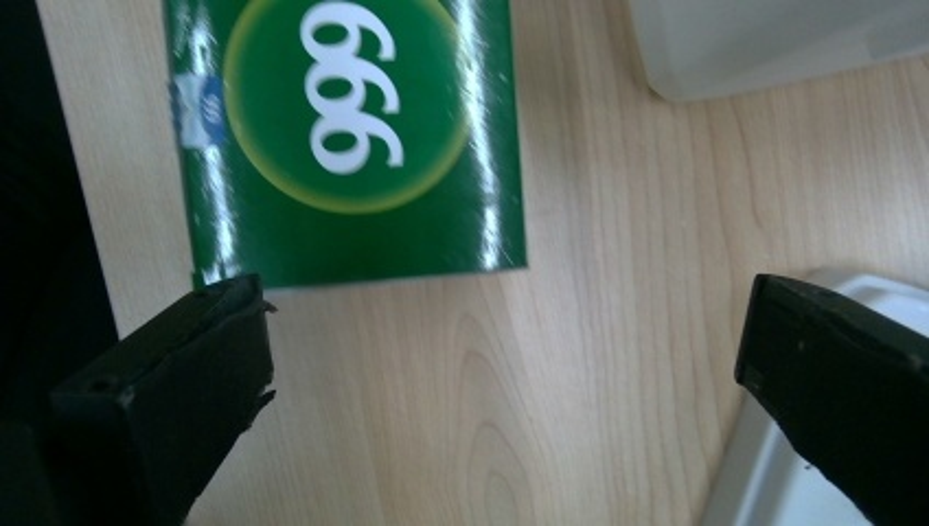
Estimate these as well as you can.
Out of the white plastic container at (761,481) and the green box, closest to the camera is the green box.
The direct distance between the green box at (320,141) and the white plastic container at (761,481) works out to 214 mm.
